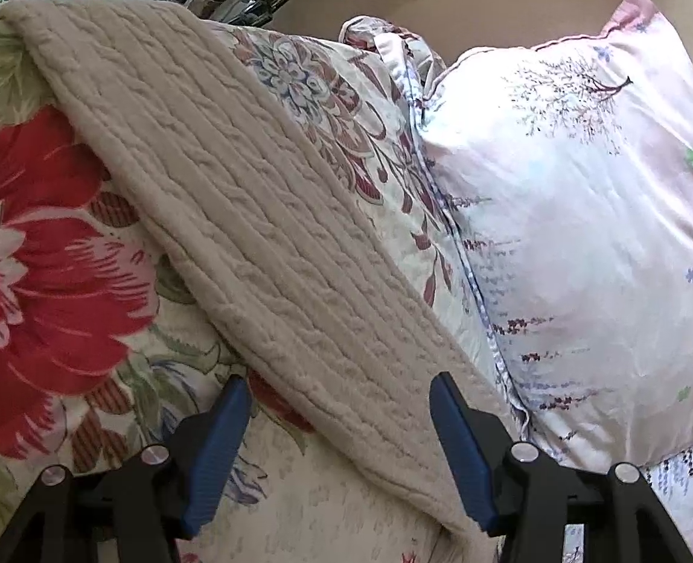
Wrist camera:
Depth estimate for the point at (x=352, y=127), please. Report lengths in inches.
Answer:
Close to 9.0 inches.
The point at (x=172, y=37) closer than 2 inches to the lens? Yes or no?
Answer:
no
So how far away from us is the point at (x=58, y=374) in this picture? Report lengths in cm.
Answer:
Roughly 7.0 centimeters.
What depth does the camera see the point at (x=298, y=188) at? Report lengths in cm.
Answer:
I'd say 16.1 centimeters.
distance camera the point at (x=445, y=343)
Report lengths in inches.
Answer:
9.7 inches, roughly.
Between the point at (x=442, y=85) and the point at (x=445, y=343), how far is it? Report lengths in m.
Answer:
Best guess: 0.238 meters.
